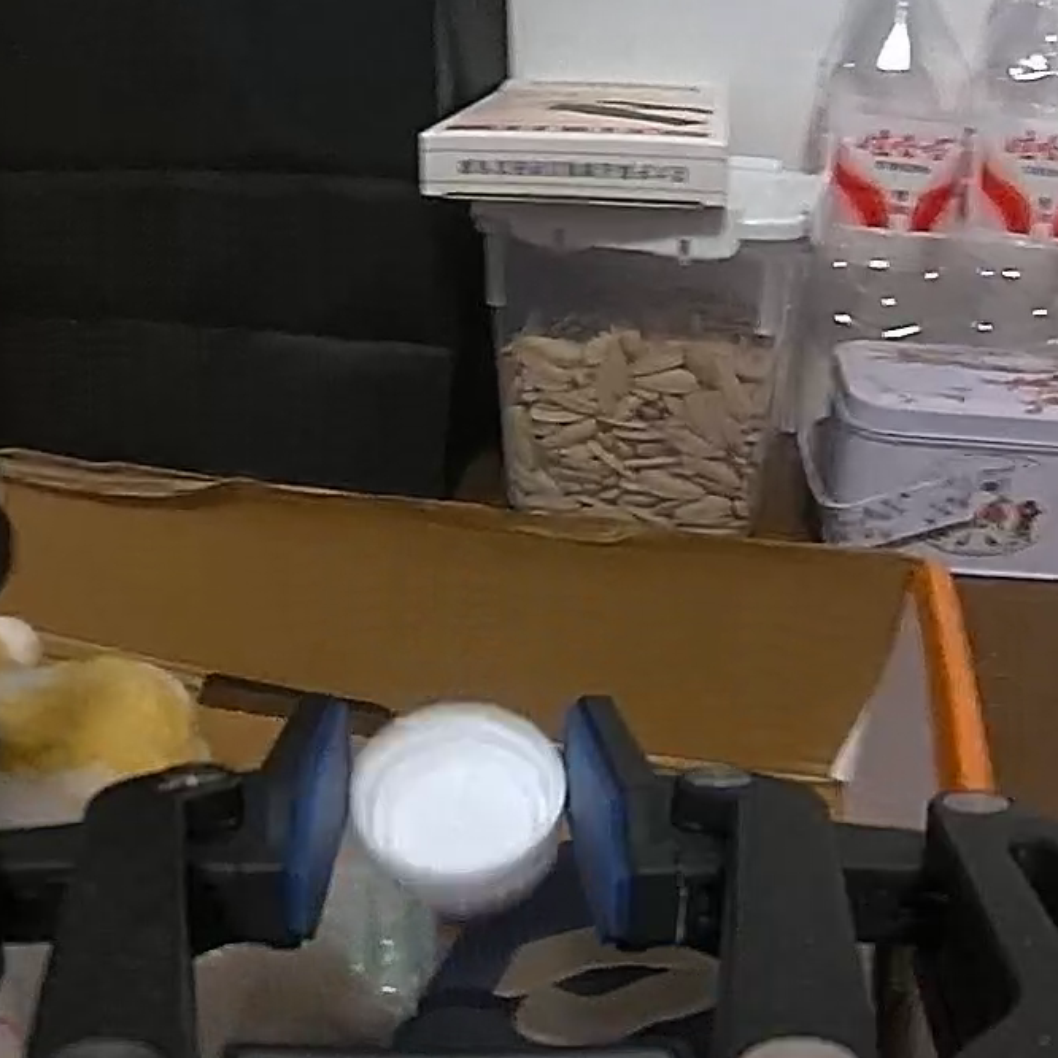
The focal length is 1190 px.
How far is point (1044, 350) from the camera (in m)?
0.444
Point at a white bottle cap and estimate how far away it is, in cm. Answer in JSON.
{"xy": [459, 785], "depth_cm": 12.1}
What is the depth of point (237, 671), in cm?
33.2
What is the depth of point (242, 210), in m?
0.440
